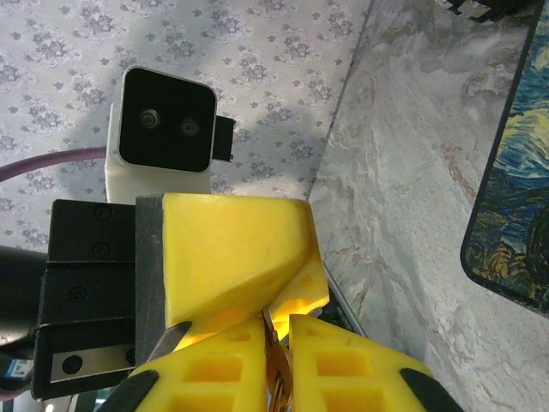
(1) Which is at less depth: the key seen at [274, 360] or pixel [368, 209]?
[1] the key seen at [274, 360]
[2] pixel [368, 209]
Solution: [1] the key seen at [274, 360]
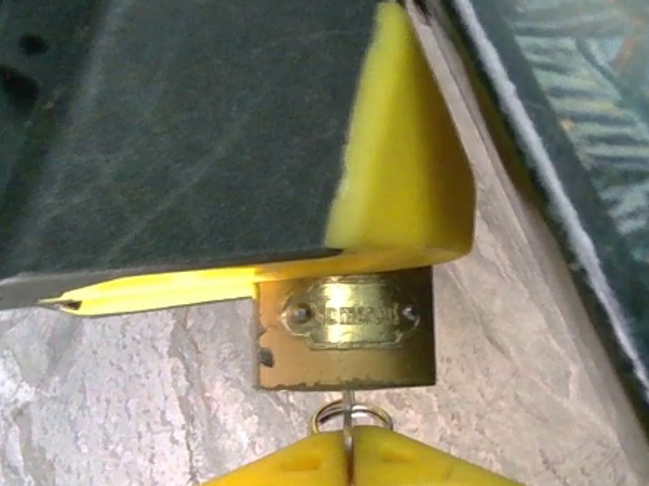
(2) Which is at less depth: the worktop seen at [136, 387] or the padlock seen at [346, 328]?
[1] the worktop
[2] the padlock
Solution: [2] the padlock
